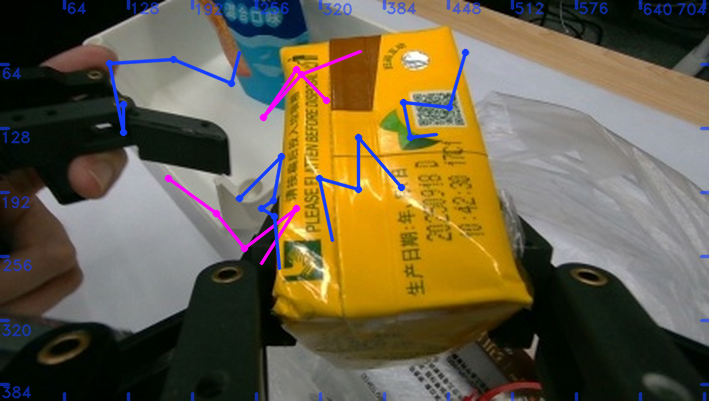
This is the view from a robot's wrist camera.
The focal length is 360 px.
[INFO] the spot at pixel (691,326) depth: 21.7 cm.
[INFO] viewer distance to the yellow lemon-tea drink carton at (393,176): 6.4 cm.
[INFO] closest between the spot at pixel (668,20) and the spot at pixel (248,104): The spot at pixel (248,104).
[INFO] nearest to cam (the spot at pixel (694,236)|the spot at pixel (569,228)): The spot at pixel (694,236).
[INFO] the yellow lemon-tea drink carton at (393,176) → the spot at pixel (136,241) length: 31.4 cm.
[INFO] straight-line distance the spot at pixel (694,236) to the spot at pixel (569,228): 11.6 cm.
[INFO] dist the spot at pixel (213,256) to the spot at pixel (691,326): 32.6 cm.
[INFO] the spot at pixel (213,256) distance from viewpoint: 29.2 cm.
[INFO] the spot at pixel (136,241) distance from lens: 30.9 cm.
